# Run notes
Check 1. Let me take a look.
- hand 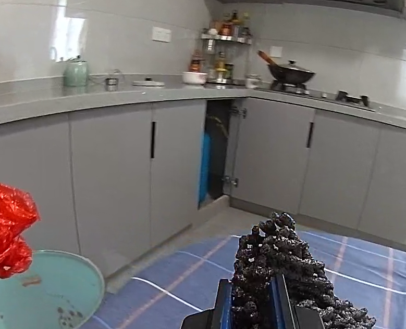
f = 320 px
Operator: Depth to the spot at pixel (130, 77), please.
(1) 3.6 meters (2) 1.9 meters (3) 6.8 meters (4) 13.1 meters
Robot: (2)
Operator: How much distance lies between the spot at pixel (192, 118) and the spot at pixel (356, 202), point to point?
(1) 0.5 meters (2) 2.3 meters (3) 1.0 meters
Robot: (3)
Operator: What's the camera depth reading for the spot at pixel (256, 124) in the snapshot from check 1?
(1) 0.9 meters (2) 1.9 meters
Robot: (2)
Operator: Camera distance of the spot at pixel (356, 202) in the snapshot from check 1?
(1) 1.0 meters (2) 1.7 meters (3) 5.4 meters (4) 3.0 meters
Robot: (2)
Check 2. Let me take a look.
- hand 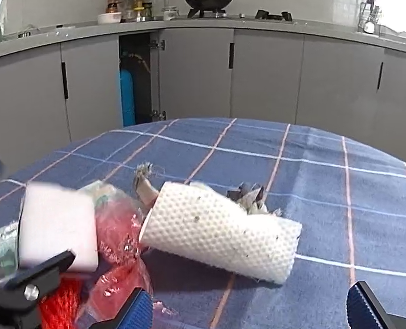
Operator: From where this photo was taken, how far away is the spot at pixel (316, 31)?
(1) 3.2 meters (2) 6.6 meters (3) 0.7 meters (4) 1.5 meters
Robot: (4)
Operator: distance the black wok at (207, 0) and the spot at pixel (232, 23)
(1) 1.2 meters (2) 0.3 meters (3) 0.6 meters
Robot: (2)
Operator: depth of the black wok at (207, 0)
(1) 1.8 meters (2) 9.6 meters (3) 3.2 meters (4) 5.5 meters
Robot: (1)
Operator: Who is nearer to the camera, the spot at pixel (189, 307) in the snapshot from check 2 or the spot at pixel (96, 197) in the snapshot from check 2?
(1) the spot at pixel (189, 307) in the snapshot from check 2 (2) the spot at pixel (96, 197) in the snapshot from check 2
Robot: (1)
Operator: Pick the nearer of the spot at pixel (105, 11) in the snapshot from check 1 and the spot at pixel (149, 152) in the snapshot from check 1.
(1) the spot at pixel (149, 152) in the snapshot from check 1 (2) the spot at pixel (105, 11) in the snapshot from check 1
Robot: (1)
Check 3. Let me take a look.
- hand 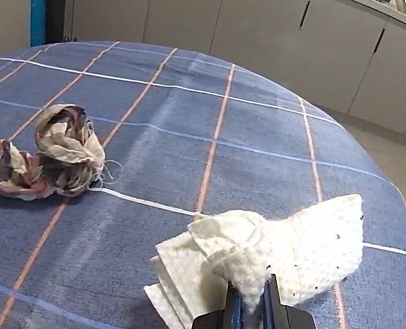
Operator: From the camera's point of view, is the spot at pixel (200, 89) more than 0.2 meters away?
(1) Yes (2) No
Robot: (1)
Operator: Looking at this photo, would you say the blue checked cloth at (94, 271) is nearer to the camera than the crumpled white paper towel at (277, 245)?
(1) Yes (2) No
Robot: (2)
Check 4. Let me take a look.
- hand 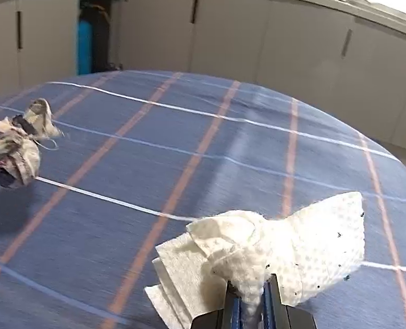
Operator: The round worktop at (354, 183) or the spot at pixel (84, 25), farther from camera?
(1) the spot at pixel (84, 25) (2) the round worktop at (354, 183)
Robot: (1)
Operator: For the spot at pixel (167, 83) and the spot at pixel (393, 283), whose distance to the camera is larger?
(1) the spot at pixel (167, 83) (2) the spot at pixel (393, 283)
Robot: (1)
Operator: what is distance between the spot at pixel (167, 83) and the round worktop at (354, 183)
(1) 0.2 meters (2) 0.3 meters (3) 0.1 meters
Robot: (2)
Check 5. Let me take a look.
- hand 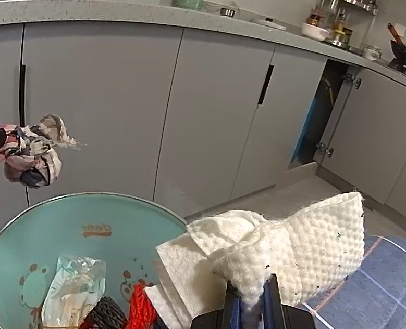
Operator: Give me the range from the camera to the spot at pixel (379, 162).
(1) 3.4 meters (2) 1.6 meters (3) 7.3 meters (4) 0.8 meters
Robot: (2)
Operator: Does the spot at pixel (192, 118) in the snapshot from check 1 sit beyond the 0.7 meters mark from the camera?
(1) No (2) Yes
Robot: (2)
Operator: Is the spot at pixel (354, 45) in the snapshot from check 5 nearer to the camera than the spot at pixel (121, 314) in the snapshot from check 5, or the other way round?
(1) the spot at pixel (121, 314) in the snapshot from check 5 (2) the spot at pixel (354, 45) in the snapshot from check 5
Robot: (1)
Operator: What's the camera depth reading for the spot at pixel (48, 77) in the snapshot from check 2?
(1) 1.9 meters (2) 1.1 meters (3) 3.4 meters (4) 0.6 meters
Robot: (2)
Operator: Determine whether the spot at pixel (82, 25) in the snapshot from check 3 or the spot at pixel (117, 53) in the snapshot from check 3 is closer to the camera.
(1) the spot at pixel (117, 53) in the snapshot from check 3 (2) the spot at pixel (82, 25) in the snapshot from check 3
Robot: (1)
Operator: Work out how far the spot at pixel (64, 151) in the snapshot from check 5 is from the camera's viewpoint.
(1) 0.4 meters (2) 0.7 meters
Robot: (2)
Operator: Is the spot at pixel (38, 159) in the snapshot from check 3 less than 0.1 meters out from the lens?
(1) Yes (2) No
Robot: (2)
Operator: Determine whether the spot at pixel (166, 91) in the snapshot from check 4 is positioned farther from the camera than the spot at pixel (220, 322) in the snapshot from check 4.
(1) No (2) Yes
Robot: (2)
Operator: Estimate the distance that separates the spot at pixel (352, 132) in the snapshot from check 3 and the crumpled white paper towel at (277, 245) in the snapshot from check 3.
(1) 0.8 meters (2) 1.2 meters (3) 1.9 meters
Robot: (3)
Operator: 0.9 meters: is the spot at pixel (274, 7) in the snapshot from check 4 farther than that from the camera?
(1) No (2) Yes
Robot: (2)
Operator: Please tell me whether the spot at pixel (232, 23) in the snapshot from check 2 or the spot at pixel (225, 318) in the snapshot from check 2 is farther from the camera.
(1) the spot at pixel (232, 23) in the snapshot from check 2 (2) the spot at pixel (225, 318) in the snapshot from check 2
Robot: (1)
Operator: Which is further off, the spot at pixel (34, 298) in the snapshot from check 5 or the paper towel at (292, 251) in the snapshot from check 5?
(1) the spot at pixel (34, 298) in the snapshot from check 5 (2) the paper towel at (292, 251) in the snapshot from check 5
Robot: (1)
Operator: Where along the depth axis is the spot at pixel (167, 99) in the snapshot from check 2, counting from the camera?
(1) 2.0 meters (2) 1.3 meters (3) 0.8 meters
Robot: (1)
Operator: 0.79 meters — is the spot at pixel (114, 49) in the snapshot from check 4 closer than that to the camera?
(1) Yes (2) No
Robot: (2)
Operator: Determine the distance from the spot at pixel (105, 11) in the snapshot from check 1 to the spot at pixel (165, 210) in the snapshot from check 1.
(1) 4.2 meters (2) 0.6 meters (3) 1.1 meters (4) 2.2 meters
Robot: (3)
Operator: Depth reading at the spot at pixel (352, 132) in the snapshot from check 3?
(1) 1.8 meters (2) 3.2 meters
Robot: (1)
